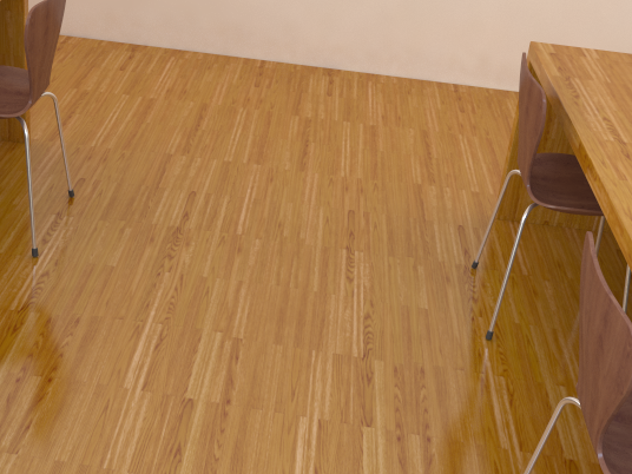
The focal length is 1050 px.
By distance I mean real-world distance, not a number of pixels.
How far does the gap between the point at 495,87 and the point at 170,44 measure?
4.94ft

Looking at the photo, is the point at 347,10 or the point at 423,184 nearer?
the point at 423,184

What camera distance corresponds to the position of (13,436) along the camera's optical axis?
2.24 metres

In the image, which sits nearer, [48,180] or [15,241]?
[15,241]

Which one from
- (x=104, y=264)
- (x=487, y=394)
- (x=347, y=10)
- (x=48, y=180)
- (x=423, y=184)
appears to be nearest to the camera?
(x=487, y=394)

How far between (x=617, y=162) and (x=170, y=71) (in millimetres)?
2539

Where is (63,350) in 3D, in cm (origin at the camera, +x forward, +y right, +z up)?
(255, -61, -28)

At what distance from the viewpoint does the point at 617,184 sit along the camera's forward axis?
2286 millimetres

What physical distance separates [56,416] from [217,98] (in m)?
2.19

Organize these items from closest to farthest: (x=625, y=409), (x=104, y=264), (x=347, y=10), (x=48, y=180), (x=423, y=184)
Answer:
1. (x=625, y=409)
2. (x=104, y=264)
3. (x=48, y=180)
4. (x=423, y=184)
5. (x=347, y=10)

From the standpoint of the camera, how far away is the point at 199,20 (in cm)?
475

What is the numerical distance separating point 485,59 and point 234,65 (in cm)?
114

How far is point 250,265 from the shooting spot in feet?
9.95

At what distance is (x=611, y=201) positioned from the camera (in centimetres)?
221

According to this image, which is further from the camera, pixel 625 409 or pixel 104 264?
pixel 104 264

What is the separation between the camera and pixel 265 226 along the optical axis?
3.27 meters

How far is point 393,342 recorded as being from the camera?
2.74 metres

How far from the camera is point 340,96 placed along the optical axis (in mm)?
4479

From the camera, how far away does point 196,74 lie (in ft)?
14.8

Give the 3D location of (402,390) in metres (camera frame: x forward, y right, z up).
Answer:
(2.55, 0.21, -0.38)

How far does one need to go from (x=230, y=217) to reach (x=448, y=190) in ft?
2.76

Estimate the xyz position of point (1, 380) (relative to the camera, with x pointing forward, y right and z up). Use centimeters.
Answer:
(241, -72, -33)

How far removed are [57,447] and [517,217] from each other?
6.08 ft
